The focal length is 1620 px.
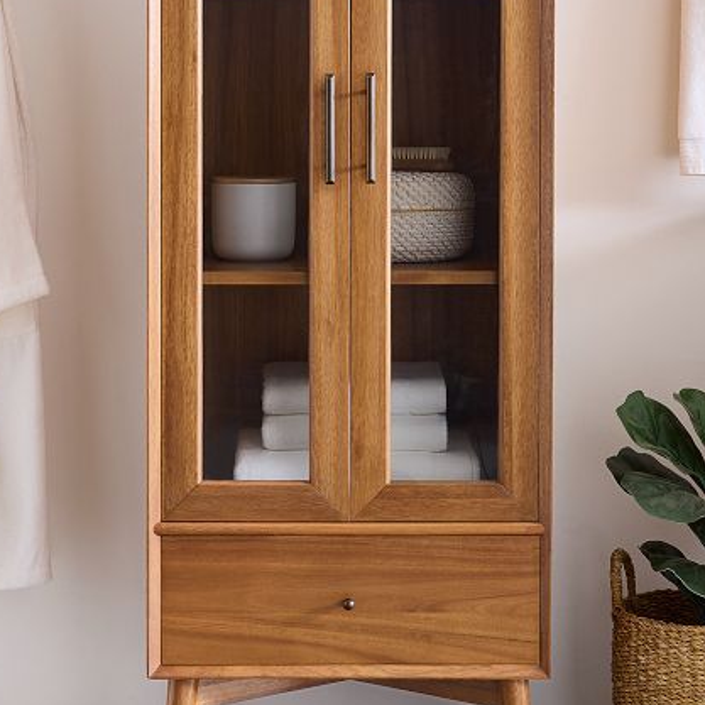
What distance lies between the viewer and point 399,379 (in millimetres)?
2365

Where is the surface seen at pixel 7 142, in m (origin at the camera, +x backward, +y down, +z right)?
(-2.54, -0.33, -0.53)

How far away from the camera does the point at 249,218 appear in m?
2.37

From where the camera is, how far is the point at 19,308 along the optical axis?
2608mm

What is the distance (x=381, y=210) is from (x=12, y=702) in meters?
1.13

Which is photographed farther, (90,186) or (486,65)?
(90,186)

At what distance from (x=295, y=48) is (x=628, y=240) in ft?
2.36

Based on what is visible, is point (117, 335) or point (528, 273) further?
point (117, 335)

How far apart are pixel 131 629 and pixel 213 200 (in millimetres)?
846

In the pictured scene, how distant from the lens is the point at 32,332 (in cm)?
262

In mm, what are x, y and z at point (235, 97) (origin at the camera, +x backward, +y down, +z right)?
(-2326, -366, -167)

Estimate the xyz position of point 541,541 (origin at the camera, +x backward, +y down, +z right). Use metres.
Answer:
(-2.38, 0.28, 0.28)

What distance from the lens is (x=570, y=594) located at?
110 inches

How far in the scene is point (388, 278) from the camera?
2.35 metres

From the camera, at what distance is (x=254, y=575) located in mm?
2400

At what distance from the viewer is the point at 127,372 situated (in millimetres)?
2769

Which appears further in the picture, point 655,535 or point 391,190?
point 655,535

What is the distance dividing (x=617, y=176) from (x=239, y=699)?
1047mm

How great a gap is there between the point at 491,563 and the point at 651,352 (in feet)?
1.82

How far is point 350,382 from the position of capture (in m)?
2.36

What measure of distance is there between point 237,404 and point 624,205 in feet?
2.53
